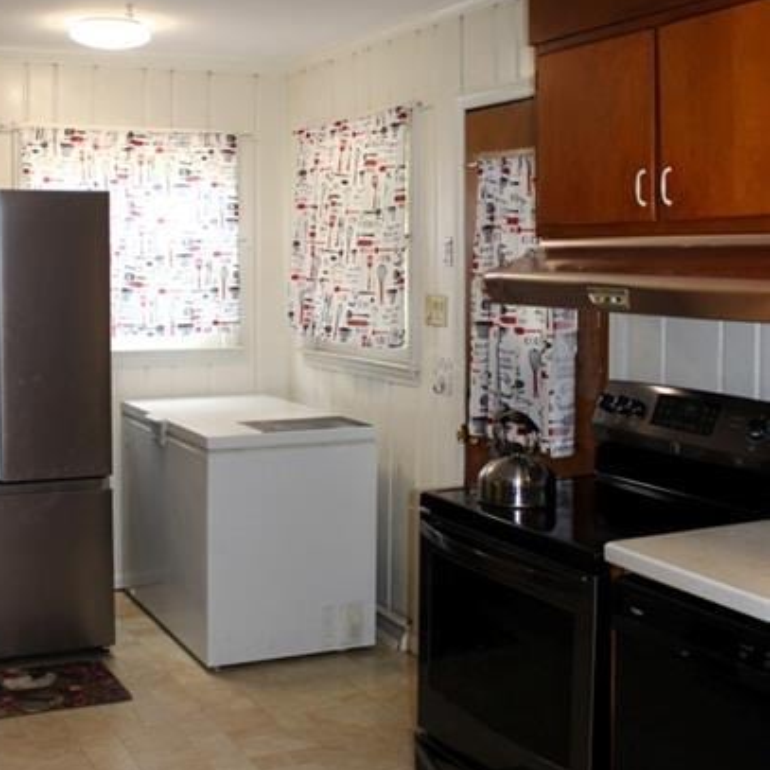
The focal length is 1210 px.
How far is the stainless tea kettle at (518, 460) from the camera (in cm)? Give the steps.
Edge pixels: (514, 410), (514, 513)
Actual span ≈ 25.1 cm
Span in pixels = 513 − 410 = 103 px
Depth = focal length × actual span / span in pixels = 1210 × 25.1 / 103 = 294.9 cm
